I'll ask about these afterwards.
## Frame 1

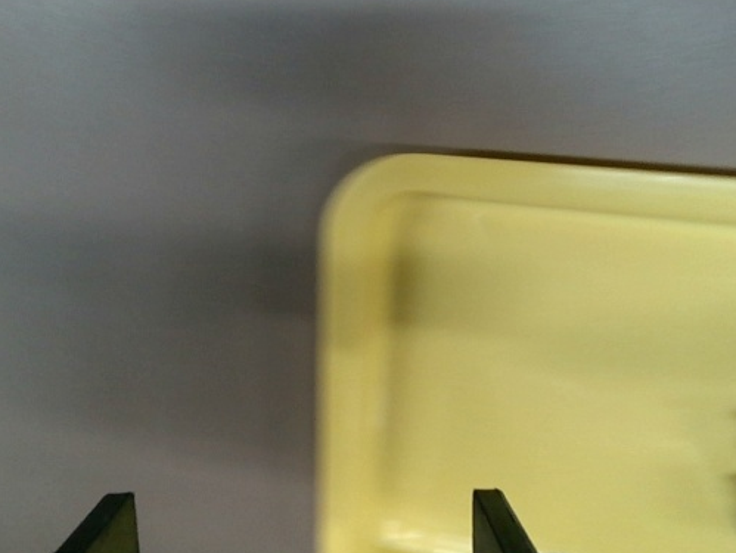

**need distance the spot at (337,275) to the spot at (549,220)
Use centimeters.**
9.3 centimeters

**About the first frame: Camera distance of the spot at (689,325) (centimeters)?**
25.0 centimeters

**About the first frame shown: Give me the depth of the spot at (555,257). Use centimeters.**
24.9 centimeters

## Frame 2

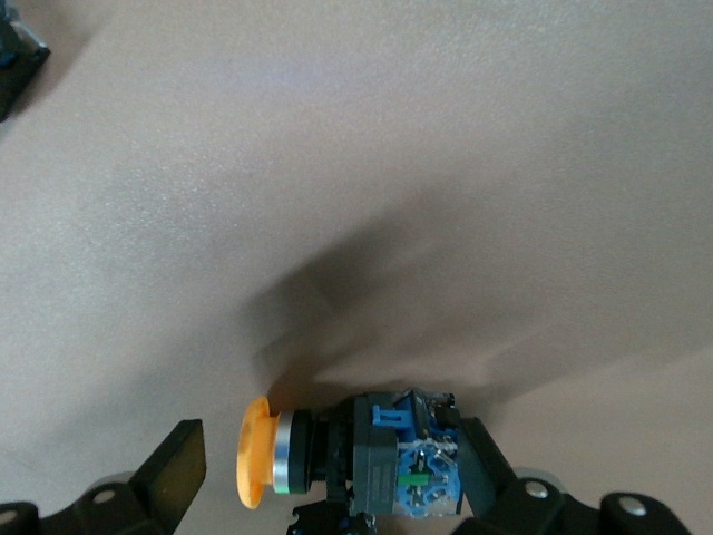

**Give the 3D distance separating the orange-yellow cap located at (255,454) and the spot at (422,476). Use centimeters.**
5.7 centimeters

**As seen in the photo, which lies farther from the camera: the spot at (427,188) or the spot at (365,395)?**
The spot at (365,395)

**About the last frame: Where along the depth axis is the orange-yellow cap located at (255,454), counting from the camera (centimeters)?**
14.8 centimeters

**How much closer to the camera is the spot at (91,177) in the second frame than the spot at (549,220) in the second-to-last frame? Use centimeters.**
9.7 centimeters

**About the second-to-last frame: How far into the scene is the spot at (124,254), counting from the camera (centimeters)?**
29.2 centimeters

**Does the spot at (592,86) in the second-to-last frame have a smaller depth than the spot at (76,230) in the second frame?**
No

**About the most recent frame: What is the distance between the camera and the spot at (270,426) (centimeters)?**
15.5 centimeters

